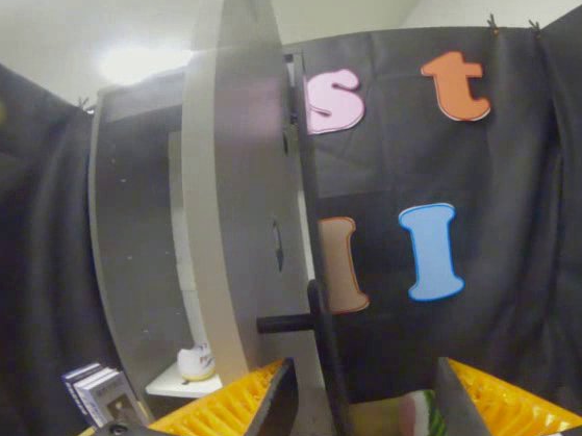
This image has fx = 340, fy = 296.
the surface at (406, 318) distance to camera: 0.916 meters.
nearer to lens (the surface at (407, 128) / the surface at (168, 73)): The surface at (168, 73).
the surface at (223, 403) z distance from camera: 0.106 meters.
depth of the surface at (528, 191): 0.788 meters.
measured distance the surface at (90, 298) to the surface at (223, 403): 1.278 meters.
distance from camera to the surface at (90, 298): 1.103 meters.
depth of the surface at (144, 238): 0.673 meters.
